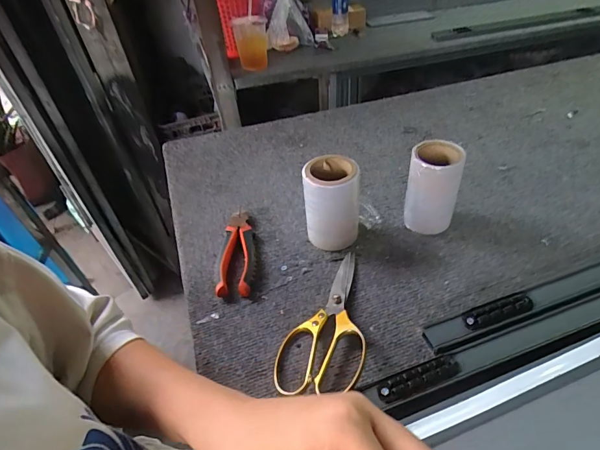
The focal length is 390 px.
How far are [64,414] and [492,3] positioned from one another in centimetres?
200.3

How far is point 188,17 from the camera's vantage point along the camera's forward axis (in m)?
1.370

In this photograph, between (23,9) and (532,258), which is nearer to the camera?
(532,258)

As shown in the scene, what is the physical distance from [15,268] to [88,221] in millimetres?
1981

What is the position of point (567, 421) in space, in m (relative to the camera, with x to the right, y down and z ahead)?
(0.216, 0.159, 0.290)

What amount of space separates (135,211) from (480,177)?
149.9cm

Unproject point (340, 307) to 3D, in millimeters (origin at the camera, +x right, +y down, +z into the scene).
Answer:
(44, 89, 407)

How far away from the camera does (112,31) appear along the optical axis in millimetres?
1224

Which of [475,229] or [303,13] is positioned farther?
[303,13]

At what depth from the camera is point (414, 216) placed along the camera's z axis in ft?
1.624

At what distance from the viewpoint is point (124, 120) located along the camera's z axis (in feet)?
4.464

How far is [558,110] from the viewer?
708 mm

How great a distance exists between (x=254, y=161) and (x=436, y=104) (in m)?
0.386

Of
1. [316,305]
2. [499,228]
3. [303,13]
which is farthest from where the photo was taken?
[303,13]

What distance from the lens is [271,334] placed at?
0.403 m

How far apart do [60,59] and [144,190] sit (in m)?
0.482

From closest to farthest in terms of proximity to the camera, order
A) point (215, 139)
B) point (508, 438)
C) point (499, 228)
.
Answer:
point (508, 438) < point (499, 228) < point (215, 139)

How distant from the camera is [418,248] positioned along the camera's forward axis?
1.559 feet

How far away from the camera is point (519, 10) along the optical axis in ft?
5.581

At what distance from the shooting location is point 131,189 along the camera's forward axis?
1.583 metres

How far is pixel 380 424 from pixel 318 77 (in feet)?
4.229

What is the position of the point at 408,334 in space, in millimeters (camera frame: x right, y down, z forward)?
(114, 114, 389)

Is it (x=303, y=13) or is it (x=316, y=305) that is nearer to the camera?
(x=316, y=305)
